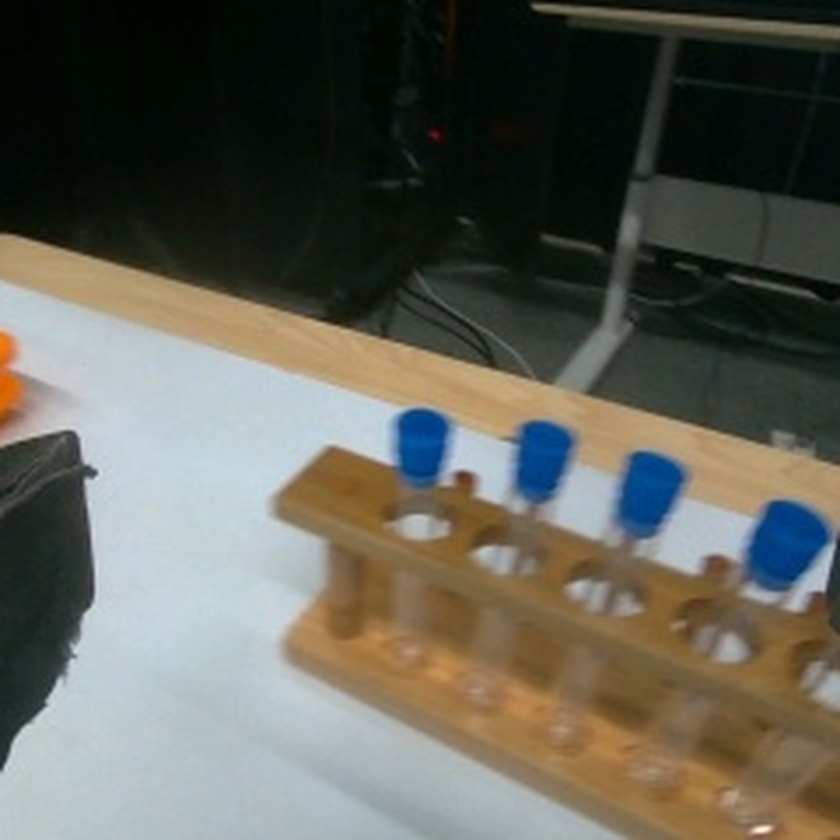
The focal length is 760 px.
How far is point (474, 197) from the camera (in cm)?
208.4
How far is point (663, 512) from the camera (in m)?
0.197
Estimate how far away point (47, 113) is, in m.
1.522
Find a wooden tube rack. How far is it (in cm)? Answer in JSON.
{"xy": [341, 509], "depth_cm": 24.3}
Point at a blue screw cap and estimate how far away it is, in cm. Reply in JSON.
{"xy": [544, 439], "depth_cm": 20.9}
